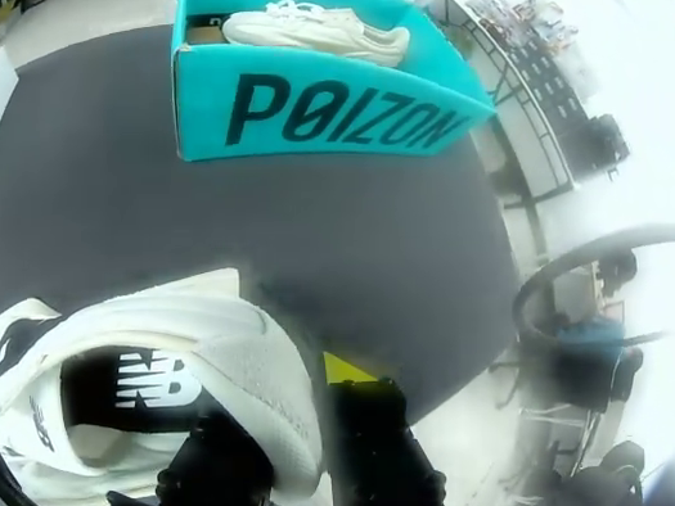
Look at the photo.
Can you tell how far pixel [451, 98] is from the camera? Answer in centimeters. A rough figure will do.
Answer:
26 cm
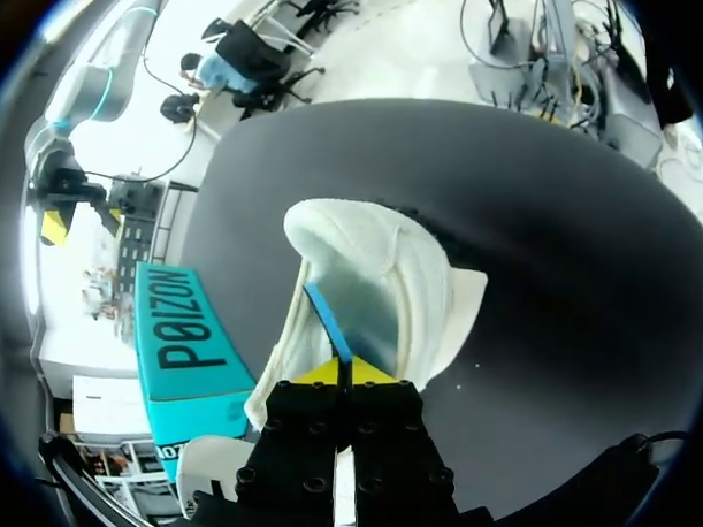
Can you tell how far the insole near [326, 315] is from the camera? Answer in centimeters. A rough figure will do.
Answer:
12 cm
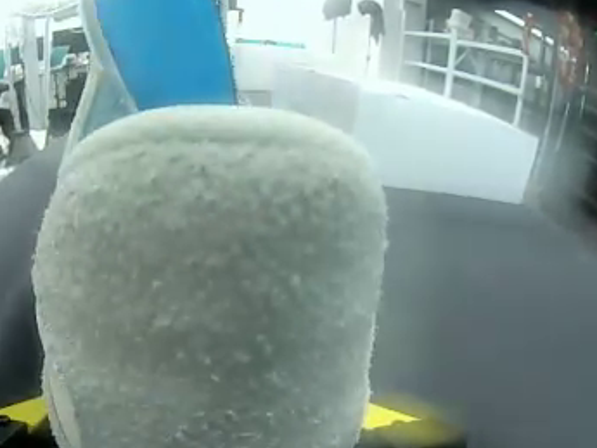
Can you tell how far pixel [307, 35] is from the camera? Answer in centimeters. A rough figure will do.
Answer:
410 cm
